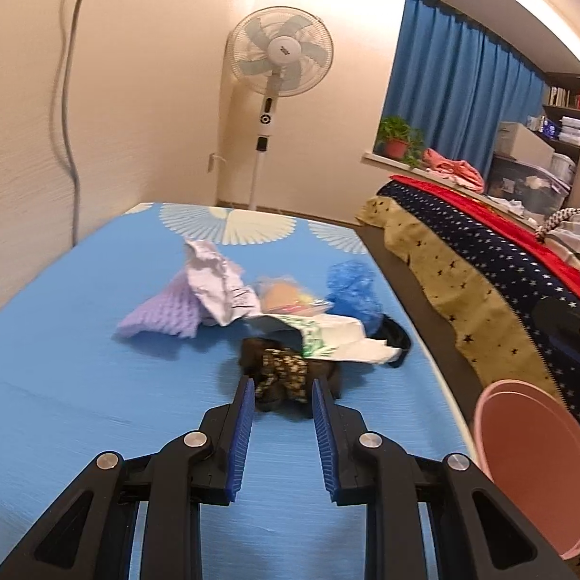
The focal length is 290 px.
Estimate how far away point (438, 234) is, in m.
0.655
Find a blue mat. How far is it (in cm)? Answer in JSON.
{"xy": [47, 381], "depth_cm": 17.0}
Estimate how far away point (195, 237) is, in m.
0.441
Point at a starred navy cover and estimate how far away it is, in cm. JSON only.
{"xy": [500, 286], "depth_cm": 43.3}
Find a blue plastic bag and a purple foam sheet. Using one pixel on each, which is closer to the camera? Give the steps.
Blue plastic bag: at (352, 291), depth ≈ 28.4 cm
Purple foam sheet: at (161, 317), depth ≈ 22.9 cm
Comparison: 22.9 < 28.4
Answer: purple foam sheet
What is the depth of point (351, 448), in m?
0.075
